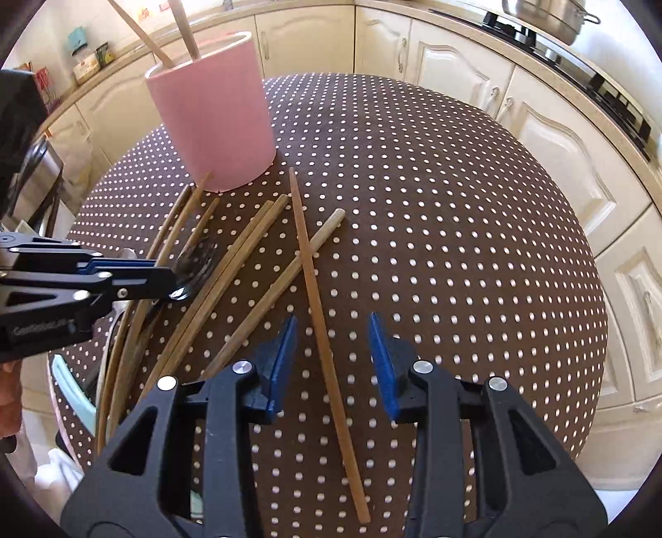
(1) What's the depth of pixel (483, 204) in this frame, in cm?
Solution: 17.3 cm
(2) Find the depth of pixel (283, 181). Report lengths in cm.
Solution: 18.7 cm
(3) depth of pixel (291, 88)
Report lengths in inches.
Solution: 10.8 in
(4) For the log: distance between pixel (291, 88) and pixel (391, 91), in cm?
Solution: 12.6 cm
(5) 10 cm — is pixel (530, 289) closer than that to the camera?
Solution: No
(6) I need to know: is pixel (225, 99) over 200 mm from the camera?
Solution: No
